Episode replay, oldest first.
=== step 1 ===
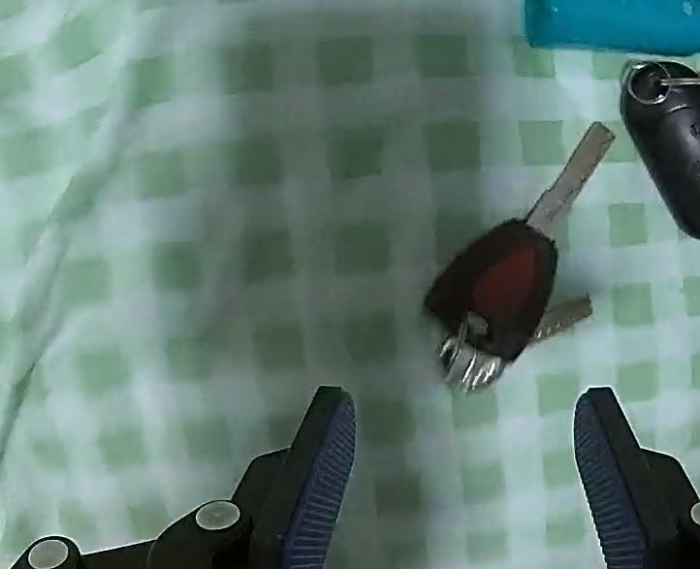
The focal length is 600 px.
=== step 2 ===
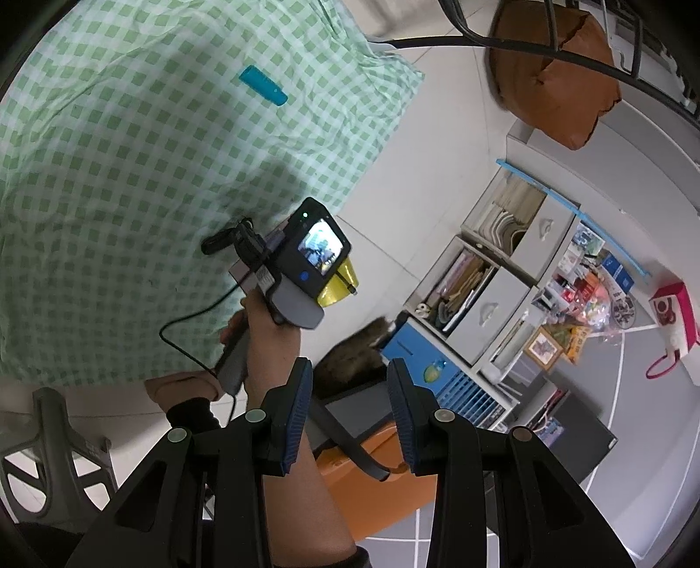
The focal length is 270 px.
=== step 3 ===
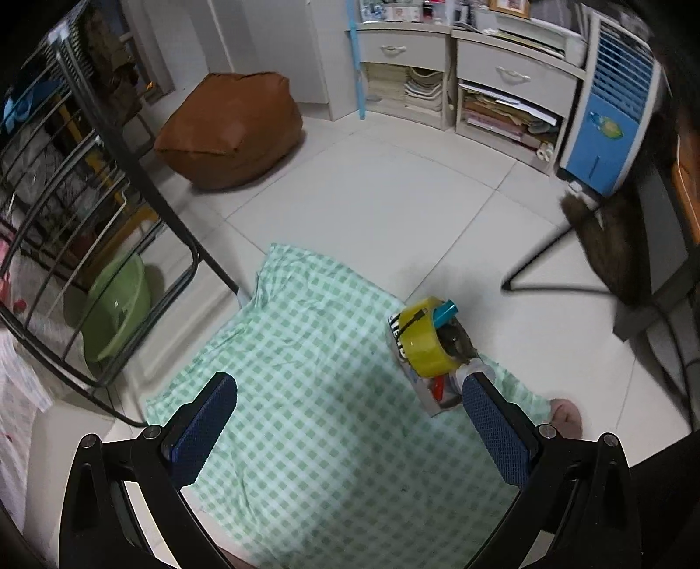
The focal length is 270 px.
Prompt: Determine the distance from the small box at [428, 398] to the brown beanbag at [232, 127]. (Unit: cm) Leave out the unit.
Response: 90

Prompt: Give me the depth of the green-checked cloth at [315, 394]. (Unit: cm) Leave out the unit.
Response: 52

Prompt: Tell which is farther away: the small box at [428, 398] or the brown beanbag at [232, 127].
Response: brown beanbag

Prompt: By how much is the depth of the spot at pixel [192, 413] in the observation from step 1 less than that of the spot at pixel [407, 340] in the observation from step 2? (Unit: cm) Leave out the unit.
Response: 102

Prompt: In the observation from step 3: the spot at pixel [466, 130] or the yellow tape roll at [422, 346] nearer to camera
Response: yellow tape roll at [422, 346]

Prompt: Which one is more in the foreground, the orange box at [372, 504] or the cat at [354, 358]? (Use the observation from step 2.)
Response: cat

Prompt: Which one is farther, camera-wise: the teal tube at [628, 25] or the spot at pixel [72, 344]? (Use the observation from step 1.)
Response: spot at pixel [72, 344]

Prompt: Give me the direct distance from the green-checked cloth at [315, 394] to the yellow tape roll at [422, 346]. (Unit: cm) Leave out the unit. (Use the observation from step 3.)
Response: 26

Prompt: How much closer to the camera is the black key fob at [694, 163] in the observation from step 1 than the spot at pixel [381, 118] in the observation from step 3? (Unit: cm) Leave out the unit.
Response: 96

